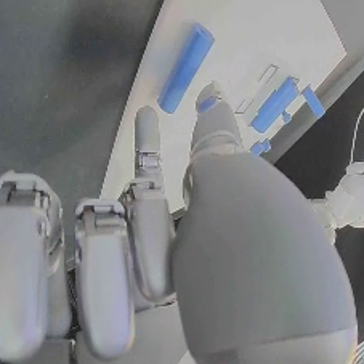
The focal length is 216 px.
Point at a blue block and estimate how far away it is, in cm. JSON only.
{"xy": [188, 66], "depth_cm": 12.0}
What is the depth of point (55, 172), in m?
0.15
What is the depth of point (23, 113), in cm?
9.5
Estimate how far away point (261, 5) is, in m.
0.13
